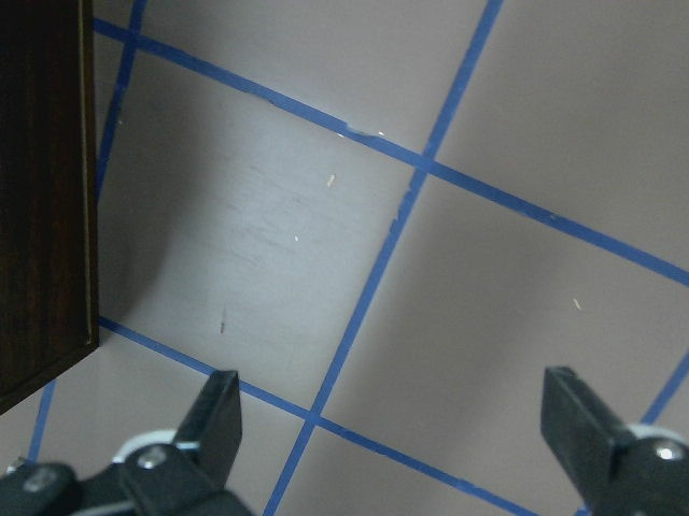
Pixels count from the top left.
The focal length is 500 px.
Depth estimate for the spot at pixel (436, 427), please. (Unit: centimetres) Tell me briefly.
The camera sees the spot at pixel (436, 427) at a depth of 42.1 centimetres.
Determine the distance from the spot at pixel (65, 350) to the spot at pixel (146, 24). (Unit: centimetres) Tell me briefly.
The spot at pixel (65, 350) and the spot at pixel (146, 24) are 26.1 centimetres apart.
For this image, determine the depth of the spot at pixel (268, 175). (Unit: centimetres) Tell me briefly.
Measured from the camera, the spot at pixel (268, 175) is 38.6 centimetres away.
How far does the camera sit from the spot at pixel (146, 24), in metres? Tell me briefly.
In this image, the depth of the spot at pixel (146, 24) is roughly 0.369 metres.
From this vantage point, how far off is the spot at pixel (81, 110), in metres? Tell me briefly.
The spot at pixel (81, 110) has a depth from the camera of 0.375 metres.
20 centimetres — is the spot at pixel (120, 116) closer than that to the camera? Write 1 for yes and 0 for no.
0
